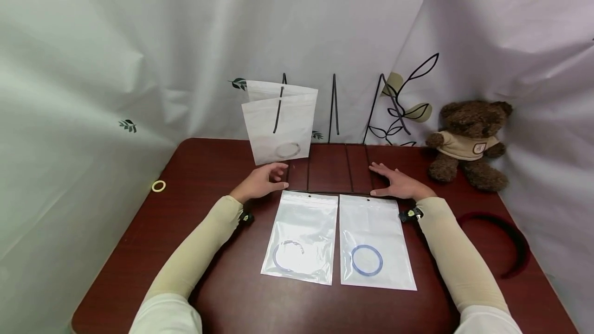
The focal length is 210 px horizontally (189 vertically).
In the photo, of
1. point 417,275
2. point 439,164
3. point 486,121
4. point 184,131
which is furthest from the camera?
point 184,131

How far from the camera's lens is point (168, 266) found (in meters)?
0.42

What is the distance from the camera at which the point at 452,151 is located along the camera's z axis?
2.057ft

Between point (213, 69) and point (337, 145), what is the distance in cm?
44.5

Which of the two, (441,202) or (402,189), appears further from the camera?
(402,189)

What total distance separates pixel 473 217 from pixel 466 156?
0.635ft

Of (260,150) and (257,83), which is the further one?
(260,150)

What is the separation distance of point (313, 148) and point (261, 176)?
26.8 cm

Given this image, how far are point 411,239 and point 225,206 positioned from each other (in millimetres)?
455

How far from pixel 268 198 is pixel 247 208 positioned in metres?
0.06

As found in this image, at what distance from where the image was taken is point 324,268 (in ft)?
1.60

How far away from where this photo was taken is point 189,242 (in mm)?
440

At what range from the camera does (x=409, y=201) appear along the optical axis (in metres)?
0.55

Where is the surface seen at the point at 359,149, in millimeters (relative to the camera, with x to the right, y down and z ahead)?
(198, -69, 730)

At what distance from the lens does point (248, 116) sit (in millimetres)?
460

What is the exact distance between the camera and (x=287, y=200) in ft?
1.97

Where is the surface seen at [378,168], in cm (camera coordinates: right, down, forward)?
(22.9, 0.2, 63.3)

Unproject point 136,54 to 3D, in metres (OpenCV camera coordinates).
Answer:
(-0.379, -0.286, 0.489)

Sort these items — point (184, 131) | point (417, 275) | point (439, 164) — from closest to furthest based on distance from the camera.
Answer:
1. point (417, 275)
2. point (439, 164)
3. point (184, 131)

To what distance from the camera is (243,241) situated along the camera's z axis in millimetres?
529

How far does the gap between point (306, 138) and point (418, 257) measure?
16.61 inches

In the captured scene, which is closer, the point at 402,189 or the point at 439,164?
the point at 402,189

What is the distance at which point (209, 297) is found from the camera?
1.492 feet
